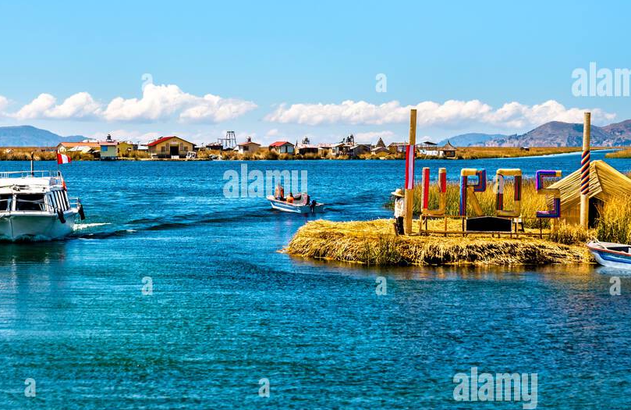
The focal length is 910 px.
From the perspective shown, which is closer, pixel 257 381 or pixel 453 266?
pixel 257 381

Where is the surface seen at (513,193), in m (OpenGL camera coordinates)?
(8.89, 0.52, -41.66)

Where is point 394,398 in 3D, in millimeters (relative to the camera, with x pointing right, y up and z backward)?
(1510, -3718, -17592)

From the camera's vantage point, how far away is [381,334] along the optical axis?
77.5ft

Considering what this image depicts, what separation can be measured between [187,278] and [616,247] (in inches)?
653

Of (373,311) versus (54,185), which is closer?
(373,311)

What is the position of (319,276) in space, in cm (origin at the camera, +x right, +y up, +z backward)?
(14, -271, -3445)

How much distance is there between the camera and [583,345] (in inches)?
884

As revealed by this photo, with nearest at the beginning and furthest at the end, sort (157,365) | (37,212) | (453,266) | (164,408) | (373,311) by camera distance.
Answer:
(164,408)
(157,365)
(373,311)
(453,266)
(37,212)

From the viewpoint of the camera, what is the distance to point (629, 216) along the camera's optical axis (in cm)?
3890

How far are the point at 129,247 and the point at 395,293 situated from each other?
834 inches

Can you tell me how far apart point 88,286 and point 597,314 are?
57.3 ft

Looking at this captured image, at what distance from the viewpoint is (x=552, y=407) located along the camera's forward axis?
677 inches

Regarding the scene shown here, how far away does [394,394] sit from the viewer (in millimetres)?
17844

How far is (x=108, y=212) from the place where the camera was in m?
74.1

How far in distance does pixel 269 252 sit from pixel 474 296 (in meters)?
16.1

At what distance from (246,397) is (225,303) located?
11343mm

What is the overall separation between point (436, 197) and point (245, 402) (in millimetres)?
33648

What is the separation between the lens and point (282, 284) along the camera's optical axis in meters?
32.6

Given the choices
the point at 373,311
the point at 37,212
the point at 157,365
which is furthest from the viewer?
the point at 37,212

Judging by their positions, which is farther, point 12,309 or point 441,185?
point 441,185

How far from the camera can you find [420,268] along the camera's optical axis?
117 feet

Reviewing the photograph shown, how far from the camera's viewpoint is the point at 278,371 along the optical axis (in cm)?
1958
